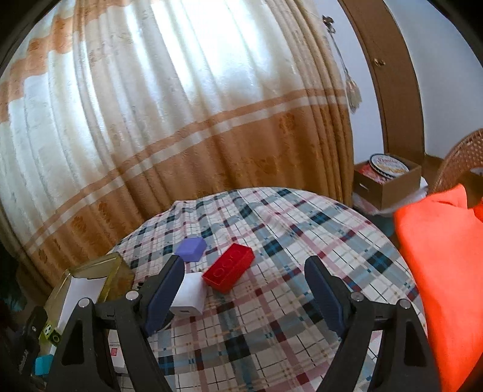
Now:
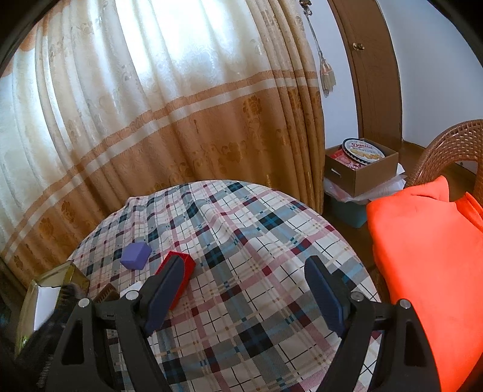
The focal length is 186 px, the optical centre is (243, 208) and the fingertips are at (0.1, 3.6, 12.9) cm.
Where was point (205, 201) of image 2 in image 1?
[257, 204]
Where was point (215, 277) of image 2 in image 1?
[276, 263]
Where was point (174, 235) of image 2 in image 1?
[230, 232]
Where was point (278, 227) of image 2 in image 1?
[327, 222]
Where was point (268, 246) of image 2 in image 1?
[321, 236]
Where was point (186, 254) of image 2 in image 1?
[245, 246]
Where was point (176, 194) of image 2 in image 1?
[226, 199]
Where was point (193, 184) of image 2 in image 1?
[242, 190]
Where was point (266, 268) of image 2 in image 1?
[320, 253]
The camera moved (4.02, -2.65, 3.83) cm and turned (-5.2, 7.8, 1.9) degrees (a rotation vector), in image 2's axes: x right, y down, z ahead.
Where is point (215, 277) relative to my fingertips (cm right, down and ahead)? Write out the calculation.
In image 1: (276, 263)
Lens distortion: too large to triangulate
Estimated depth ≈ 18.2 cm
Right of the camera ≈ -2.9 cm
Down from the camera ≈ 7.3 cm
Offset = (right, down, depth) − fingertips = (-2.9, 7.3, 18.2) − (0.1, 3.6, 12.9) = (-3.0, 3.7, 5.3) cm
Between the fingers? no
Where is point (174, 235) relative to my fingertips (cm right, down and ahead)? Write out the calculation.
In image 1: (230, 232)
Lens distortion: too large to triangulate
Estimated depth ≈ 25.7 cm
Right of the camera ≈ -10.0 cm
Down from the camera ≈ 4.0 cm
Offset = (right, down, depth) − fingertips = (-10.0, 4.0, 25.7) − (0.1, 3.6, 12.9) = (-10.1, 0.4, 12.8) cm
Between the fingers? no
